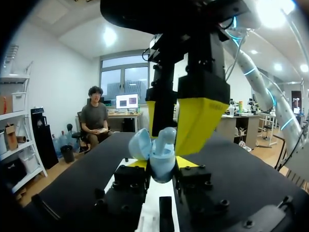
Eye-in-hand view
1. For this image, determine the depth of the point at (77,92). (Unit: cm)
Around 221.1 cm.
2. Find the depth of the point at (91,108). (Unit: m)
Maybe 1.301 m.
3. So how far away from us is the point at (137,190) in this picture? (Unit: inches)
2.7 in or so.
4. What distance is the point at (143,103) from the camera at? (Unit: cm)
It's about 303.5 cm away.
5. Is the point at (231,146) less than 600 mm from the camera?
yes
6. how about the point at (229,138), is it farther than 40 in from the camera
yes
